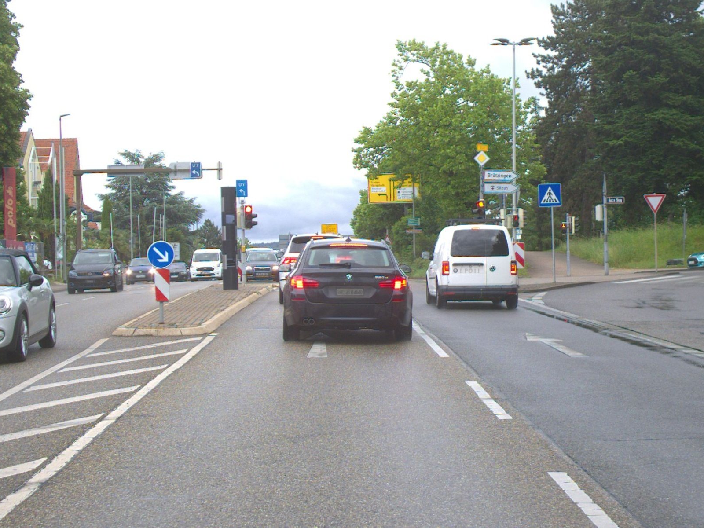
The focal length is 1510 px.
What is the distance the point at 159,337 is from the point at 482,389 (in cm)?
884

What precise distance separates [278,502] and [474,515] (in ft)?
3.83

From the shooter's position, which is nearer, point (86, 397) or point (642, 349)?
point (86, 397)

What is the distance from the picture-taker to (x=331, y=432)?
11684 mm

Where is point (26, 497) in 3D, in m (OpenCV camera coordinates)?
(-1.90, 1.35, 8.81)

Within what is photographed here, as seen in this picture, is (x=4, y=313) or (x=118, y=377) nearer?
(x=118, y=377)

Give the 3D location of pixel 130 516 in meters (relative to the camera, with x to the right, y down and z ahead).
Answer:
(-1.21, 1.37, 8.26)

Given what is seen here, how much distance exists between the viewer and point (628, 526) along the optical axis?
26.2 ft

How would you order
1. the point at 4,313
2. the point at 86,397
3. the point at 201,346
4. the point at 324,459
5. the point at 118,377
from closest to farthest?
the point at 324,459, the point at 86,397, the point at 118,377, the point at 4,313, the point at 201,346

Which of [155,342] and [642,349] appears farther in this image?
[155,342]

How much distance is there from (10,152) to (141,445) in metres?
62.6

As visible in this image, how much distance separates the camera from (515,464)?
998 centimetres

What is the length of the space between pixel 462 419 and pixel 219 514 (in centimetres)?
446

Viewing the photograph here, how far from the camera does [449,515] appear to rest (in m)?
8.30

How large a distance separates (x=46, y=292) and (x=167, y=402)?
6.63 meters

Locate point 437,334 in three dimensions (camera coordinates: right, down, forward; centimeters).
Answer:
(133, 109, 2357)

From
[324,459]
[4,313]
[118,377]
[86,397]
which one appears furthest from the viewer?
[4,313]

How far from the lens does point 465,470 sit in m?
9.80

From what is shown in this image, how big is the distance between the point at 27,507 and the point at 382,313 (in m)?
12.1

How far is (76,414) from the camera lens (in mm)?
12933

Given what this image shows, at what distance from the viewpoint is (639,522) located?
26.9 ft

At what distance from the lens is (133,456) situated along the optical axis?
34.0 feet

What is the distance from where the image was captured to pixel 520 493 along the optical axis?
8.92 meters
